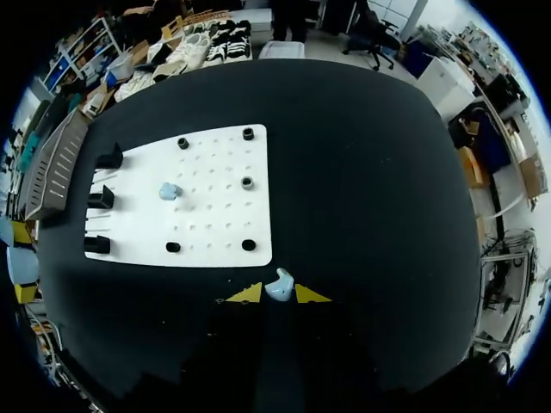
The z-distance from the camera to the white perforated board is 18 cm.
